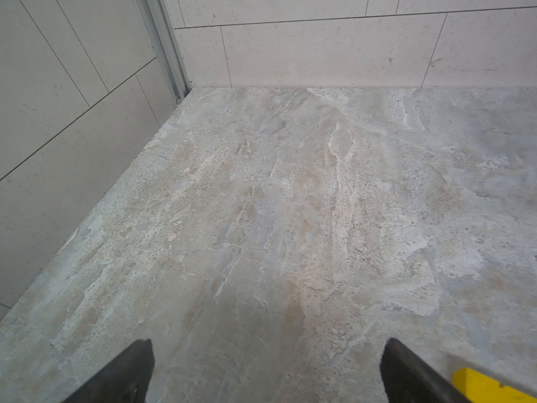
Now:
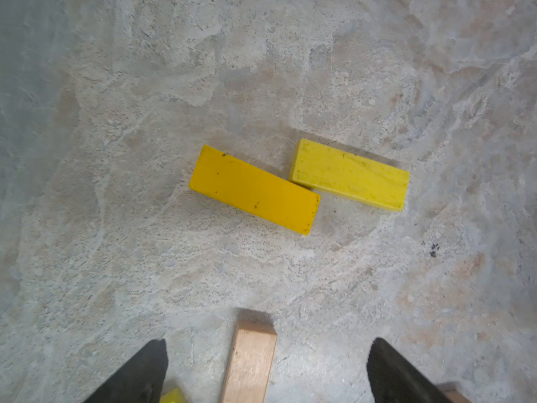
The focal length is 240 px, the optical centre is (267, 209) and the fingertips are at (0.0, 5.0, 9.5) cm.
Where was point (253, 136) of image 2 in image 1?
[512, 356]
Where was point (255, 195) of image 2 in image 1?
out of view
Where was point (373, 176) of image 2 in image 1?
out of view
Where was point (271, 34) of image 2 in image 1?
[481, 245]
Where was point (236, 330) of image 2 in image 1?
out of view
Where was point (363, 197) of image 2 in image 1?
out of view
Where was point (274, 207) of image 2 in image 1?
out of view
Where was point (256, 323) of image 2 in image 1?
out of view
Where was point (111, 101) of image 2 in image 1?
[334, 310]
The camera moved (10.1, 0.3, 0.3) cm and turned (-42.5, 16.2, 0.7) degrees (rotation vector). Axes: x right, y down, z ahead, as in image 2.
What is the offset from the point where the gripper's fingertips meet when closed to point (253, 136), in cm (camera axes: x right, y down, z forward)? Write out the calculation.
Same point in image 1: (512, 356)
Lens distortion: small
Corrected for the turn = (512, 356) rotated by (42.5, -16.2, -0.7) degrees = (385, 152)
Shift in x = 385 - 253 = 132 px
Pixels from centre = 385 - 267 = 118 px
Depth = (focal length * move right - pixels from centre * move ahead) / shift = (240 * 10.1 - 118 * 0.3) / 132 = (2424 - 35.4) / 132 = 2388.6 / 132 = 18.1 cm
Right of the camera ≈ -1.0 cm
Down from the camera ≈ -5.1 cm
Offset = (right, down, depth) - fingertips = (-1.0, -5.1, 18.1) - (0.0, 5.0, 9.5) = (-1.0, -10.1, 8.6) cm
Between the fingers? no
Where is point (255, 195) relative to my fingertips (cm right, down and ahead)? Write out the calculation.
Same point in image 1: out of view, so can't triangulate
Estimated depth ≈ 16.3 cm
Right of the camera = (x - centre x) * depth / focal length = (255 - 267) * 16.3 / 240 = -0.8 cm
Down from the camera = (y - centre y) * depth / focal length = (195 - 209) * 16.3 / 240 = -1.0 cm
Offset = (right, down, depth) - fingertips = (-0.8, -1.0, 16.3) - (0.0, 5.0, 9.5) = (-0.8, -6.0, 6.8) cm
Between the fingers? no
